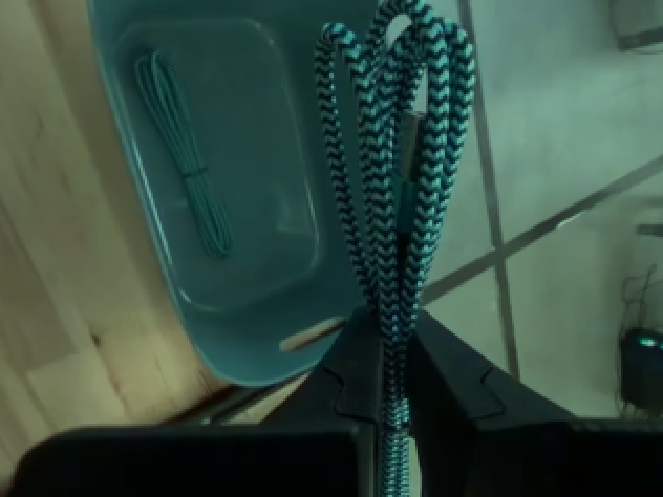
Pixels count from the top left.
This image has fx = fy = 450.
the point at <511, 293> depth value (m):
2.177
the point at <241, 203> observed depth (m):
0.395
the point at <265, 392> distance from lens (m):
0.433
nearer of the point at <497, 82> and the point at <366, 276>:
point at <366, 276>
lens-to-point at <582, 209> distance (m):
2.442
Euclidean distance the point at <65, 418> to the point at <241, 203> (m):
0.215
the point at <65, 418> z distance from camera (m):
0.349
